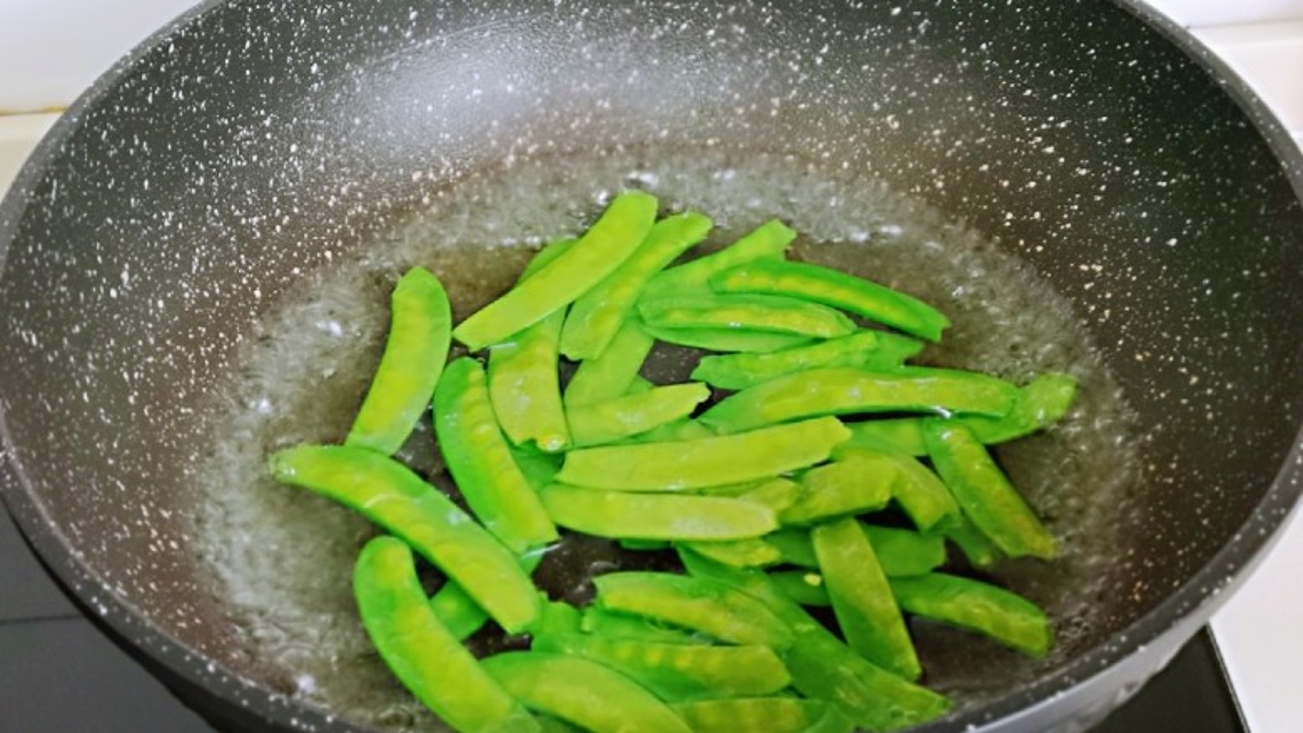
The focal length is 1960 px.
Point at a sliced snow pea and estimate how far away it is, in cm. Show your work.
Location: (859, 394)
Edge pixels: (699, 418), (1016, 388)
Size in pixels = √((1016 - 699)² + (418 - 388)²) = 318 px
True size ≈ 7.3 cm
Distance from the camera = focal length · true size / size in pixels = 1960 · 7.3 / 318 = 45.0 cm
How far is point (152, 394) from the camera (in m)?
0.452
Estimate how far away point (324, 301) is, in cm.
48.6
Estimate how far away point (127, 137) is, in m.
0.442
